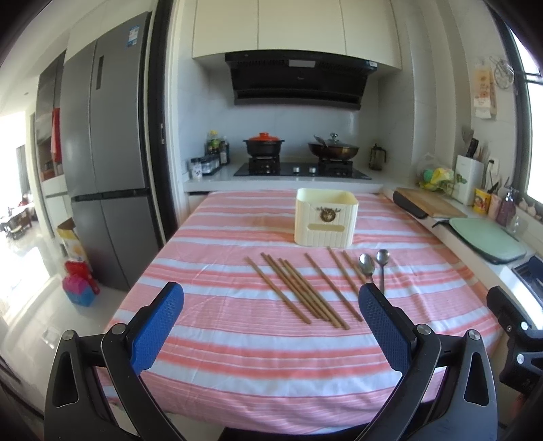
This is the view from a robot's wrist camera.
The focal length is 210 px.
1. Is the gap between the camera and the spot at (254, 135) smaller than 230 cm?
yes
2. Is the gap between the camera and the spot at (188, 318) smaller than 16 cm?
no
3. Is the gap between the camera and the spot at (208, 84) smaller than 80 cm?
no
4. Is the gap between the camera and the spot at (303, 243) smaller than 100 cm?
yes
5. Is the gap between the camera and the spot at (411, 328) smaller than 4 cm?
no
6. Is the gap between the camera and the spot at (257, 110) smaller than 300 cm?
yes
